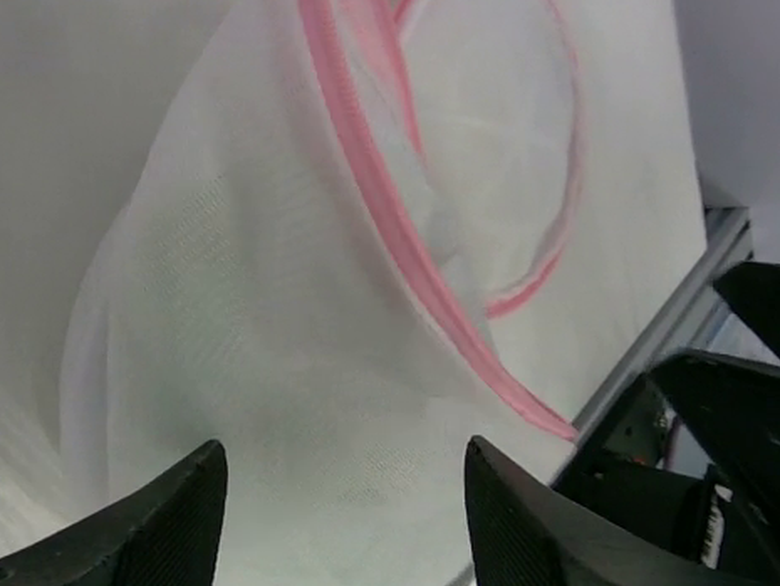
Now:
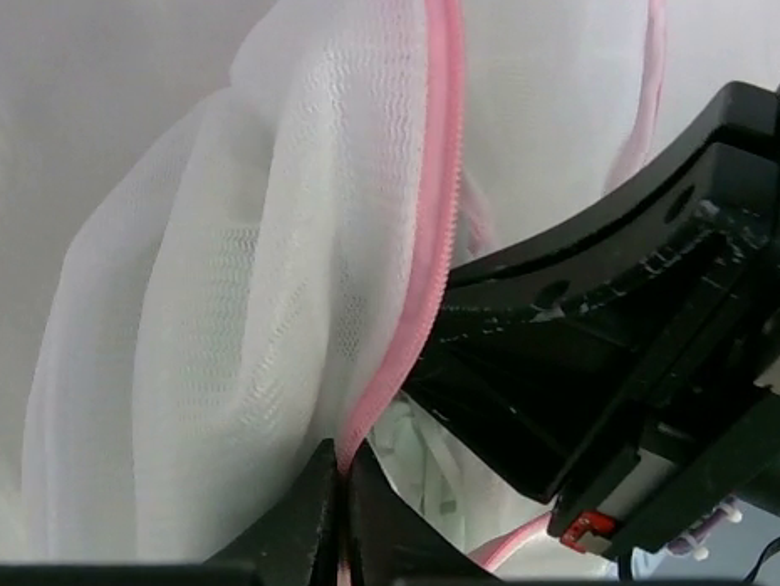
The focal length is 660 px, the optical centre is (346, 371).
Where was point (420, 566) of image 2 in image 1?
on the gripper
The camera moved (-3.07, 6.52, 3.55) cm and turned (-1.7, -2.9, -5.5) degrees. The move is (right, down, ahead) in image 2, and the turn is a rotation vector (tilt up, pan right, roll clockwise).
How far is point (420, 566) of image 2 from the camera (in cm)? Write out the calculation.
Same point in image 1: it moves with the camera, so can't triangulate
Depth: about 7.9 cm
